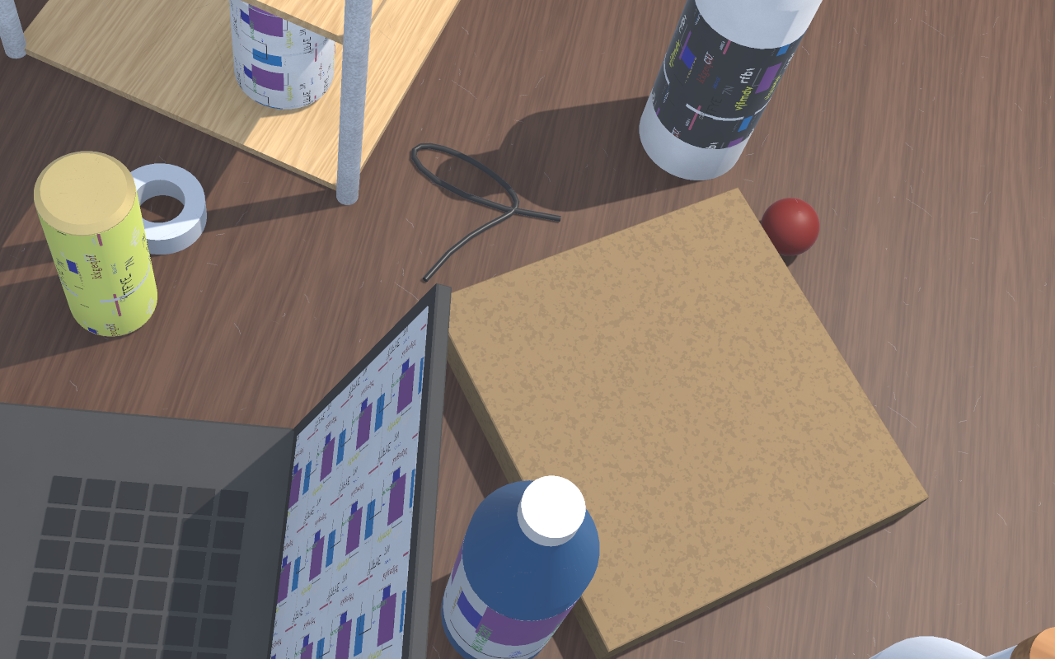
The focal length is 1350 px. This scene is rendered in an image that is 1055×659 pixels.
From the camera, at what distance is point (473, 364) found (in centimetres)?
82.8

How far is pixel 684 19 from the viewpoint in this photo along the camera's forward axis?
2.777ft

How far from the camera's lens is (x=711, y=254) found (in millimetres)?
889

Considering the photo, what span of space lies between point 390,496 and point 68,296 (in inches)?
11.21

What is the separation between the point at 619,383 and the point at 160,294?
0.29 meters

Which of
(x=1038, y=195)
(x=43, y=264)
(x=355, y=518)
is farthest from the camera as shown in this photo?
(x=1038, y=195)

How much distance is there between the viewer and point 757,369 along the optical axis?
2.809 ft

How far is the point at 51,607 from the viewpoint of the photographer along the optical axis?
2.441 feet

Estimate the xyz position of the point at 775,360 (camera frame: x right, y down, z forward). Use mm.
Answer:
(158, 20, 861)

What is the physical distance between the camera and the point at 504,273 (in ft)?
2.93

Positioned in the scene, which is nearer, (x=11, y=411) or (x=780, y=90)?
(x=11, y=411)

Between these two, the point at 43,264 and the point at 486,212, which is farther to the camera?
the point at 486,212

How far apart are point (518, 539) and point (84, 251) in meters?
0.29

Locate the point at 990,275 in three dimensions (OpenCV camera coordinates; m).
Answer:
(0.327, -0.038, 0.952)

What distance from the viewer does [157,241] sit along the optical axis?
0.85m

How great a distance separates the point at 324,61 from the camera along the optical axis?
0.89m

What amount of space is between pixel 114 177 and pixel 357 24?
15.5 centimetres

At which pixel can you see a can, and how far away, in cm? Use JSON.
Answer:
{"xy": [97, 241], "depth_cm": 72.6}
